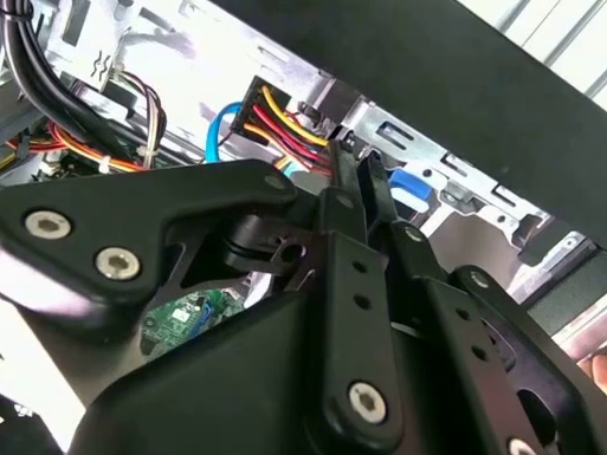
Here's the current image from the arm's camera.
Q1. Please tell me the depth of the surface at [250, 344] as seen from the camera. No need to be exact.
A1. 3 inches

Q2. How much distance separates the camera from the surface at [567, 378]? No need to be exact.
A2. 4 inches

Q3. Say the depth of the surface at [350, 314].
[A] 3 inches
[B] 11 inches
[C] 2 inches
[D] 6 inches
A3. [A]

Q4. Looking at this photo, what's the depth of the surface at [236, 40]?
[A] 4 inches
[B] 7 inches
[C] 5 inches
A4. [C]

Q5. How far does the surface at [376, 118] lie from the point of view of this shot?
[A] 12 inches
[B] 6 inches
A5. [B]

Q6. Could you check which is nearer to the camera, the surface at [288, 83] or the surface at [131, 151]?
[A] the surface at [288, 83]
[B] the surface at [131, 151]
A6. [A]

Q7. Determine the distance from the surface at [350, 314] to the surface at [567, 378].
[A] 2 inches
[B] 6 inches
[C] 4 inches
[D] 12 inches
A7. [A]

